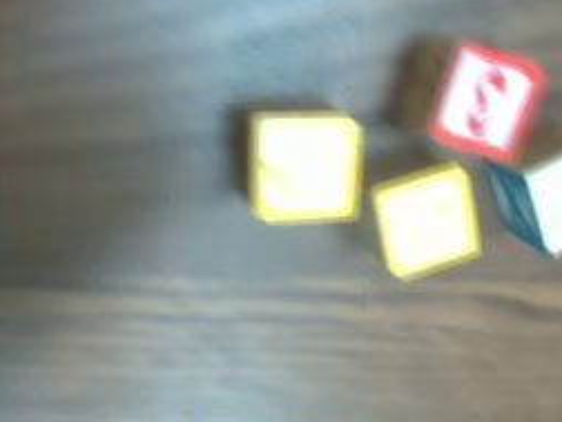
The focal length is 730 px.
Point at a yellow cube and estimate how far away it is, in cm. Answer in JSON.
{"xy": [424, 202], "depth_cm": 22.3}
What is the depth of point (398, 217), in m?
0.22
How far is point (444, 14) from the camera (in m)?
0.24
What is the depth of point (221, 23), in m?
0.22
